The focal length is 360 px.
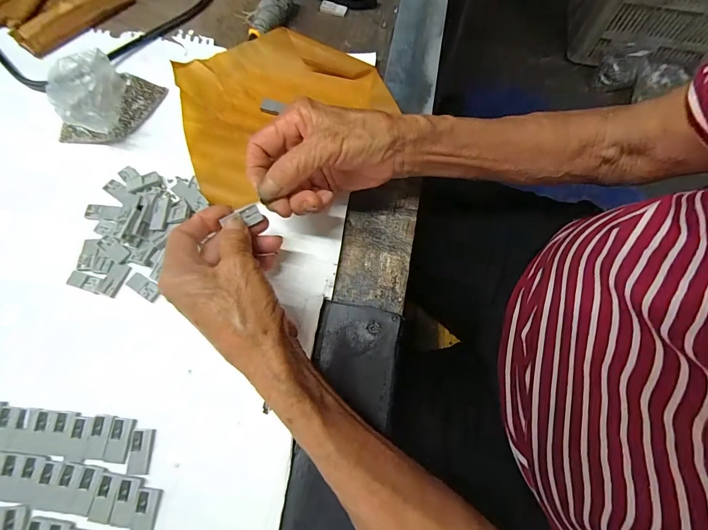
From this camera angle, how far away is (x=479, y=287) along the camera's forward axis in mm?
500

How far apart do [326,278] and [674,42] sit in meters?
1.64

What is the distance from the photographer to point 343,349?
0.847 feet

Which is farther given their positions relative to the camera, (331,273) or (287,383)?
(331,273)

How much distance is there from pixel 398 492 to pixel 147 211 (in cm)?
27.6

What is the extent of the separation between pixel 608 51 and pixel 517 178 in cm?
137.6

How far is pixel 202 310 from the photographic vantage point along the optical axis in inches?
7.70

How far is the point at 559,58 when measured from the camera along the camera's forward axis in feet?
4.41

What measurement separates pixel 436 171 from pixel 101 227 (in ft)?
0.93

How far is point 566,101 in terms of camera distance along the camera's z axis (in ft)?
4.19

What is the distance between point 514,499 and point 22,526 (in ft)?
1.09

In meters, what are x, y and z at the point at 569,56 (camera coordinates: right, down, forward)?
(0.783, -0.760, 1.308)

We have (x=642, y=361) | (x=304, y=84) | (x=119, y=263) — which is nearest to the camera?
(x=642, y=361)

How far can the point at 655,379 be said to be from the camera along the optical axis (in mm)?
201

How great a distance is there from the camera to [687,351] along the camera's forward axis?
19.0 cm

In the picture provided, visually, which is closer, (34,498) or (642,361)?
(642,361)

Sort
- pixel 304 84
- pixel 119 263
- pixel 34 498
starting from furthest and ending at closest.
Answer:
pixel 304 84, pixel 119 263, pixel 34 498

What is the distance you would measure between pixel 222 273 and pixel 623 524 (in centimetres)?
26.1

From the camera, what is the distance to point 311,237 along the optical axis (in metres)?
0.30

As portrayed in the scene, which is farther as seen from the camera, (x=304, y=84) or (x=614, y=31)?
(x=614, y=31)

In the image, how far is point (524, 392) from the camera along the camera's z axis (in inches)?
11.33

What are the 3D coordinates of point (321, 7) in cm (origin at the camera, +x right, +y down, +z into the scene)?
(-3.7, -29.5, 41.1)

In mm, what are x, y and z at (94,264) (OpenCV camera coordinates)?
(-210, 0, 291)
